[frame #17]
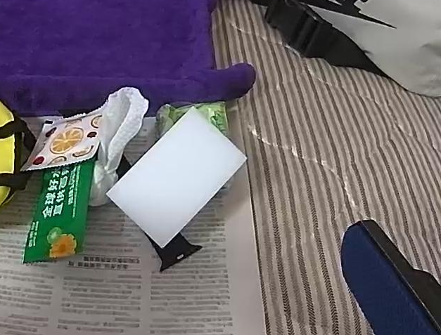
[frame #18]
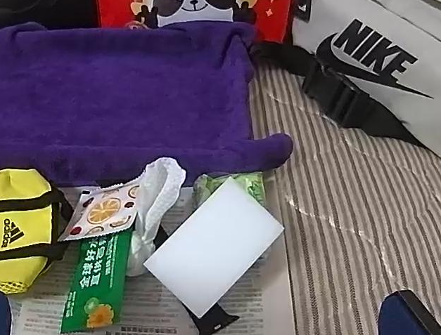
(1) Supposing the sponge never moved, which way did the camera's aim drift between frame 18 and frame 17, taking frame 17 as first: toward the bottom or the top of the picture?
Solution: The top
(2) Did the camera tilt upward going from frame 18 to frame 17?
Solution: No
